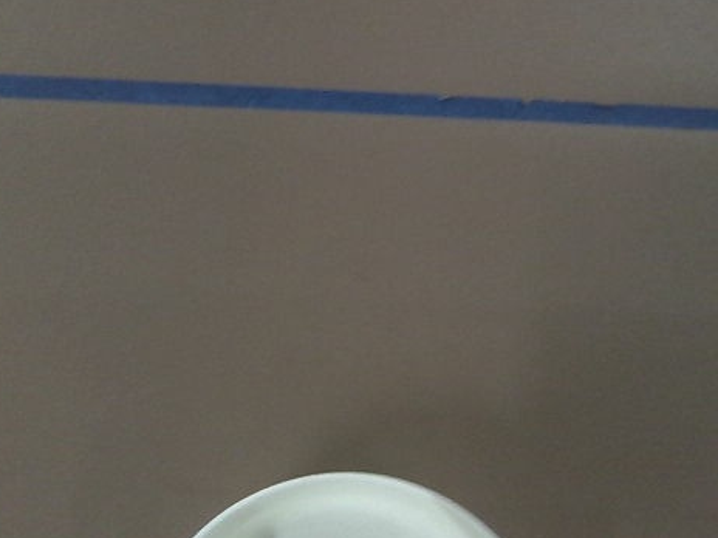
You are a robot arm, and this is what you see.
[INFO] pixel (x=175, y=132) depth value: 0.295 m.
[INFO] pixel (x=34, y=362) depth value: 0.279 m.
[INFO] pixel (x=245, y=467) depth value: 0.267 m.
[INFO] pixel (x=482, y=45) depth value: 0.296 m.
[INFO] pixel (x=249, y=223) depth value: 0.285 m.
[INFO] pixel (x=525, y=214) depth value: 0.281 m.
